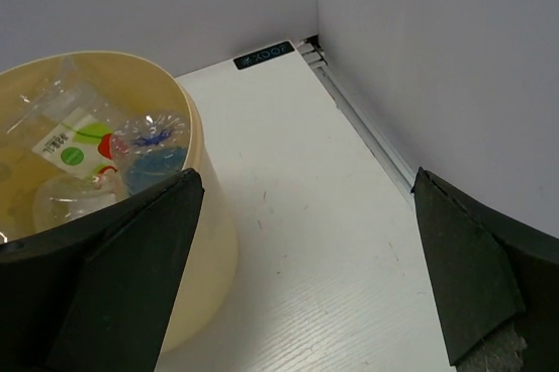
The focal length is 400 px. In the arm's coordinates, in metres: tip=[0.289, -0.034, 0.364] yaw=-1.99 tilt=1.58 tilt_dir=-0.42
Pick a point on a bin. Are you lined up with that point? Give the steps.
Bin: at (131, 79)
Going straight down, the gripper lands at: (336, 360)
Error right in the picture ≈ -0.183 m
Error up in the picture ≈ 0.198 m
Picture right, in the arm's axes = (cos(yaw), sin(yaw)) = (cos(-1.99), sin(-1.99)) = (-0.407, -0.913)
Picture up, in the arm's axes = (-sin(yaw), cos(yaw)) = (0.913, -0.407)
Move = error right · picture right + error up · picture up = -0.183 · (-0.407, -0.913) + 0.198 · (0.913, -0.407) = (0.255, 0.086) m
New position = tip + move = (0.289, -0.034) + (0.255, 0.086) = (0.544, 0.052) m
Distance to move = √(0.255² + 0.086²) = 0.269 m
Lined up (within 0.02 m)? 0.269 ≥ 0.02, so no
